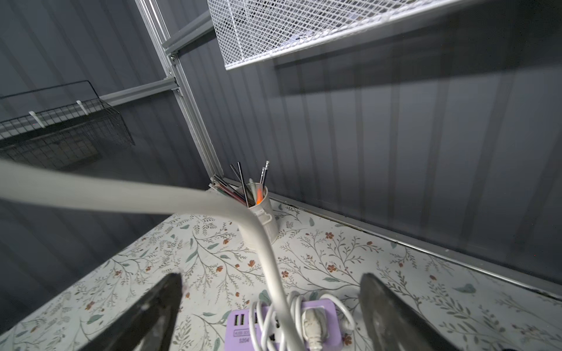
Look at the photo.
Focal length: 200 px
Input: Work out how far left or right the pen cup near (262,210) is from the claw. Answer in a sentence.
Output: The sideways correction needed to align the end effector with the pen cup near (262,210) is 2.3 cm left.
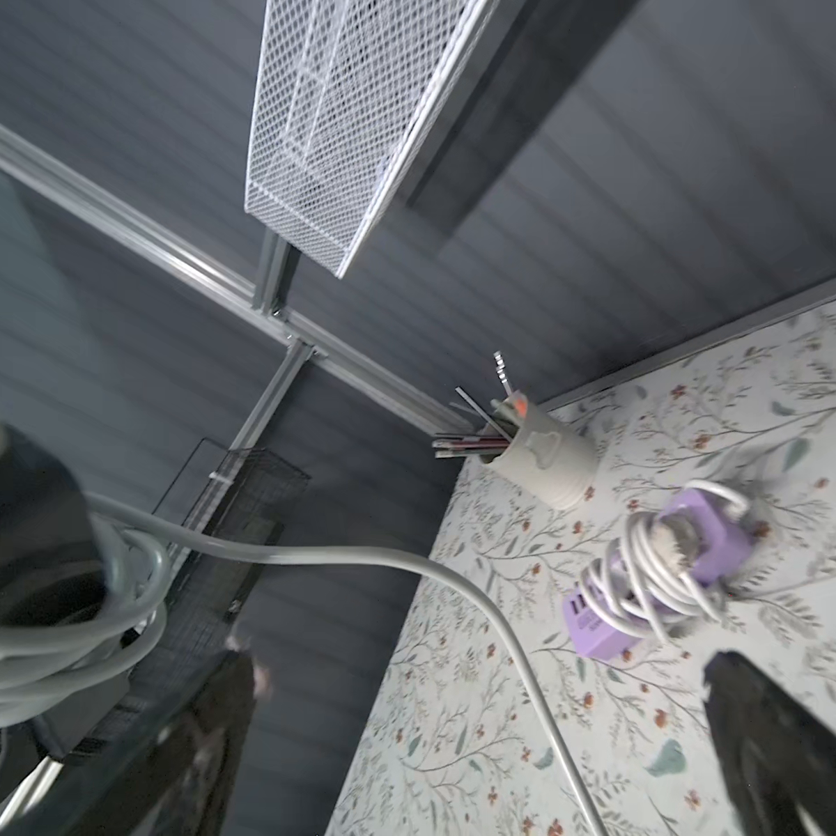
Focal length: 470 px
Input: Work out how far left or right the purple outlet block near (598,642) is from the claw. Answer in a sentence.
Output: The sideways correction needed to align the end effector with the purple outlet block near (598,642) is 9.0 cm right.
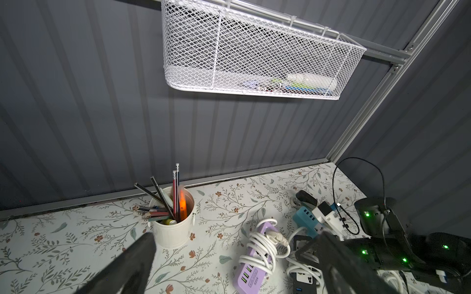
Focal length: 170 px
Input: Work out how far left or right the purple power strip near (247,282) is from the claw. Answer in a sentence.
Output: The sideways correction needed to align the end effector with the purple power strip near (247,282) is 2.5 cm right.
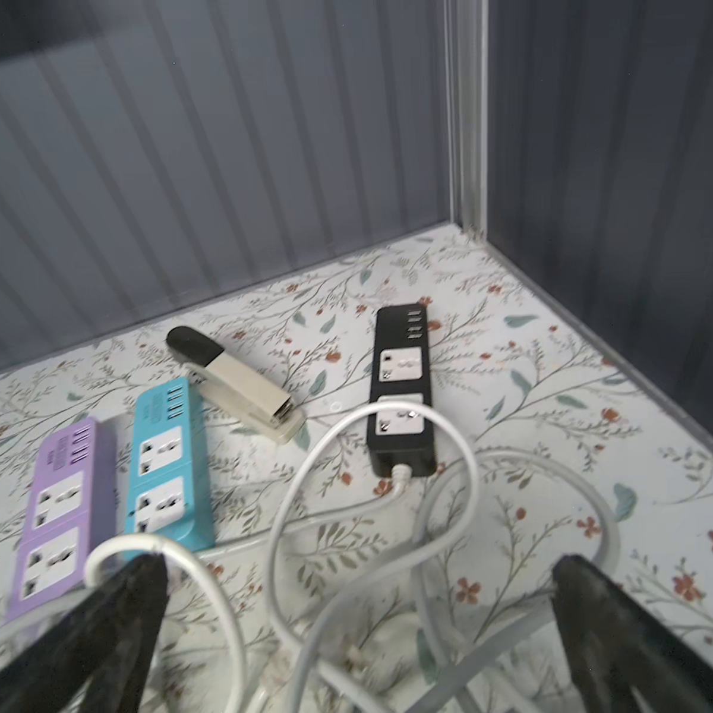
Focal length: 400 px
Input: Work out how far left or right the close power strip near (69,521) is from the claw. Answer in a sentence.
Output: The sideways correction needed to align the end effector with the close power strip near (69,521) is 21.3 cm left.
